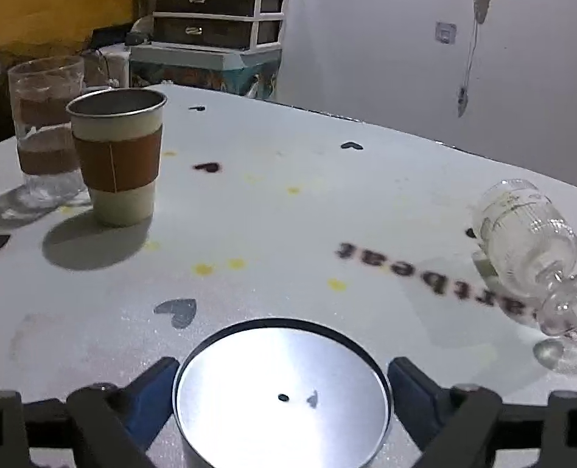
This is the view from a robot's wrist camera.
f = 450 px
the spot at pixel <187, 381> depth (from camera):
12.0 centimetres
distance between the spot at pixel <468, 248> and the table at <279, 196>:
18.6 centimetres
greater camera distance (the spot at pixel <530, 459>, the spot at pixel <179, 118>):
the spot at pixel <179, 118>
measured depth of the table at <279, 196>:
43.8 centimetres
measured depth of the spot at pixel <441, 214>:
43.5 centimetres
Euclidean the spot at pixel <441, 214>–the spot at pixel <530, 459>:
28.9 centimetres
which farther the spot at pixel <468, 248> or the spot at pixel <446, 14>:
the spot at pixel <446, 14>
